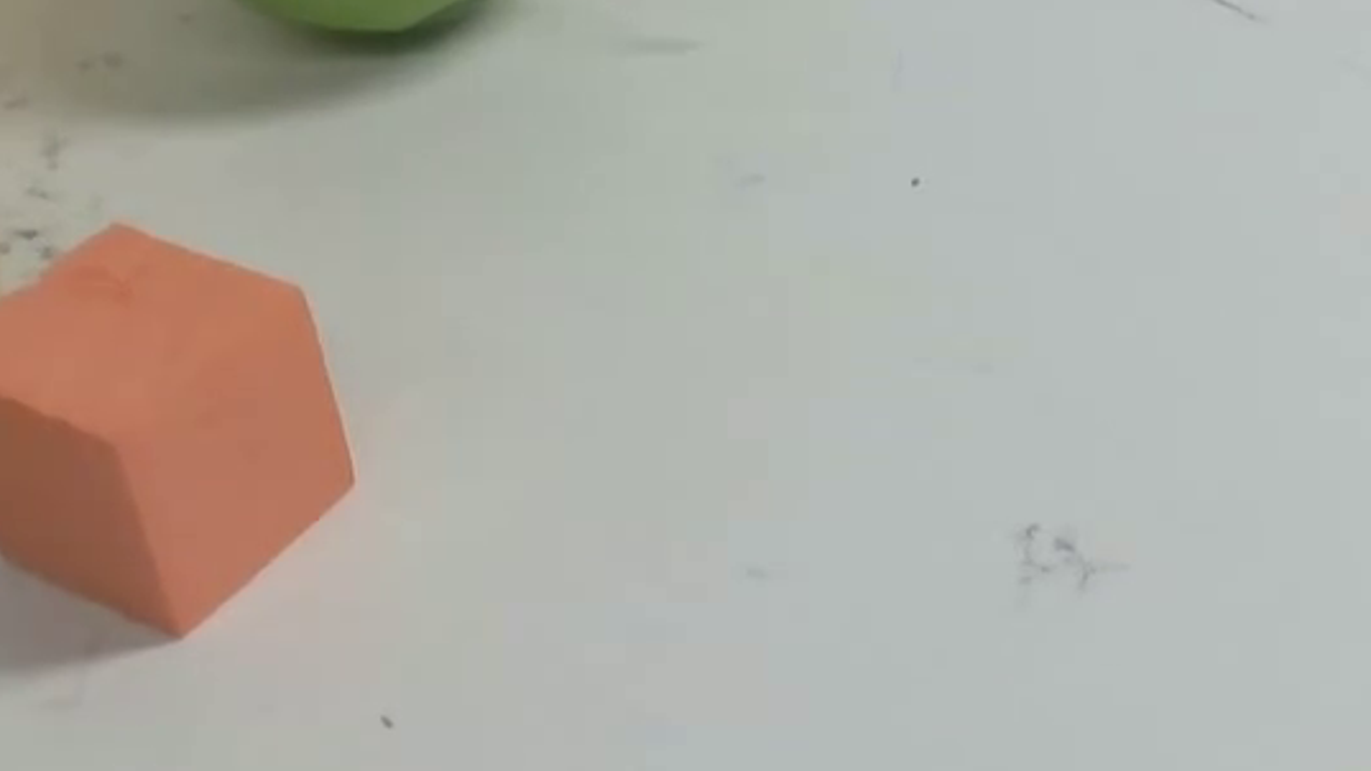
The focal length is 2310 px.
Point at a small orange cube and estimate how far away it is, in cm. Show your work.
Pixel: (128, 381)
Edges: (47, 270), (253, 575)
Size in pixels = √((253 − 47)² + (575 − 270)²) = 368 px
Physical size ≈ 4.9 cm
Depth = focal length × physical size ÷ size in pixels = 2310 × 4.9 ÷ 368 = 30.8 cm
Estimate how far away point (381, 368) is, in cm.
34.9
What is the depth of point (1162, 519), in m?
0.316
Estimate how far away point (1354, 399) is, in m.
0.332
